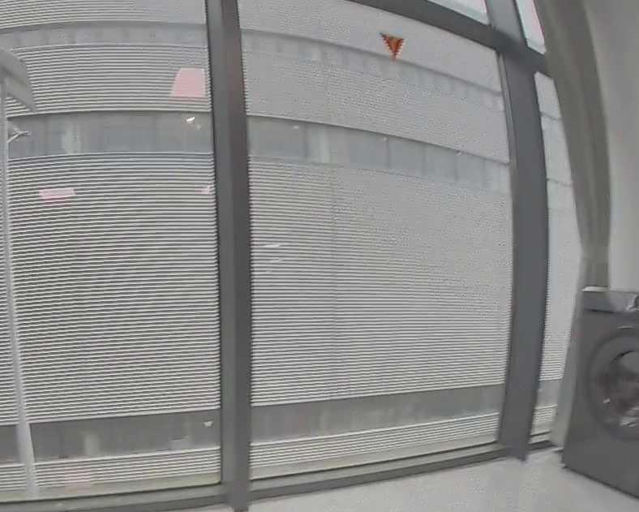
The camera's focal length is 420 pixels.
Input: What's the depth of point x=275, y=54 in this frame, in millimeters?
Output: Approx. 1604 millimeters
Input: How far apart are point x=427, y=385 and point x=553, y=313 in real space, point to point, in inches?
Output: Approx. 34 inches
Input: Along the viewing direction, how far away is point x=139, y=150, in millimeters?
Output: Approx. 1346 millimeters
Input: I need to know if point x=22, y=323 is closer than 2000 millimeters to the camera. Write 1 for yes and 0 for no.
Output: 1
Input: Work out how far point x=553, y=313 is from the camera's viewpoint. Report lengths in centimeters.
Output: Approx. 218 centimeters
